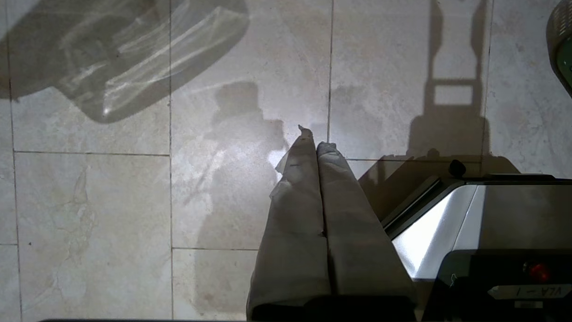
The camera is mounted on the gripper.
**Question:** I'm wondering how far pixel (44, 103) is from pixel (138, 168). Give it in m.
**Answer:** About 0.239 metres.

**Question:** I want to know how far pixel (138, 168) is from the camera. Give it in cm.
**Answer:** About 64.9 centimetres.

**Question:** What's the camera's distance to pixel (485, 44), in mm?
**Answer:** About 631 millimetres.

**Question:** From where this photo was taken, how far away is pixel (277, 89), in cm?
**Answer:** About 63.8 centimetres.

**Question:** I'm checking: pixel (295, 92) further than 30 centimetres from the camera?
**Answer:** Yep.

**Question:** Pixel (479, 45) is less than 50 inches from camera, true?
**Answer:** Yep.

